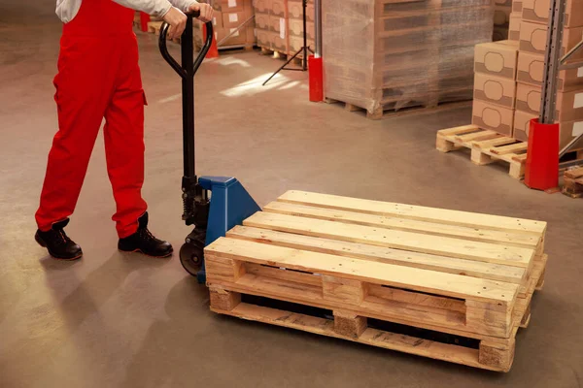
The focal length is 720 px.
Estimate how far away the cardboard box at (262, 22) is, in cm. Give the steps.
Edges: (262, 13), (262, 29)
True size ≈ 23.9 cm
Apparent size = 29 - 13 = 16 px
Depth = focal length × true size / apparent size = 720 × 23.9 / 16 = 1075.5 cm
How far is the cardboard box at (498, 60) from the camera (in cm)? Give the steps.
Edges: (473, 60), (517, 60)
True size ≈ 33.3 cm
Apparent size = 517 - 473 = 44 px
Depth = focal length × true size / apparent size = 720 × 33.3 / 44 = 544.9 cm
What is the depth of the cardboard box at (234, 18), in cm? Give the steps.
Edges: (221, 17), (250, 15)
True size ≈ 44.6 cm
Apparent size = √((250 - 221)² + (17 - 15)²) = 29 px
Depth = focal length × true size / apparent size = 720 × 44.6 / 29 = 1107.3 cm
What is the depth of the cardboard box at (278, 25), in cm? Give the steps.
Edges: (278, 16), (278, 33)
True size ≈ 23.8 cm
Apparent size = 33 - 16 = 17 px
Depth = focal length × true size / apparent size = 720 × 23.8 / 17 = 1008.0 cm
